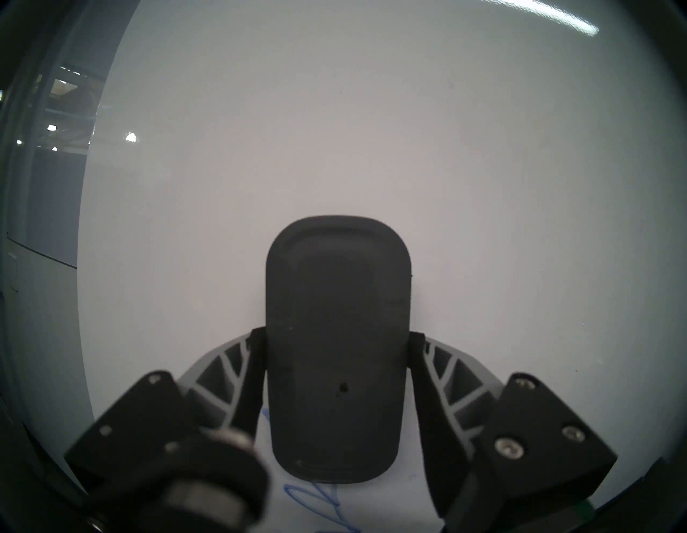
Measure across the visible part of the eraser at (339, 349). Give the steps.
Real size ≈ 5.9 cm
Endpoints: (267, 347), (406, 351)
Apparent size = √((406 - 267)² + (351 - 347)²) = 139 px
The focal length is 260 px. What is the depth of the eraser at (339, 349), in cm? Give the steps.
Depth = focal length × real size / apparent size = 260 × 5.9 / 139 = 11.0 cm
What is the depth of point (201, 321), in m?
0.147
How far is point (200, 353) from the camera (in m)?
0.149
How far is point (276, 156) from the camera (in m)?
0.155
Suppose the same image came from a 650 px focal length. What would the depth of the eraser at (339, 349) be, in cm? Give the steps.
Depth = focal length × real size / apparent size = 650 × 5.9 / 139 = 27.6 cm
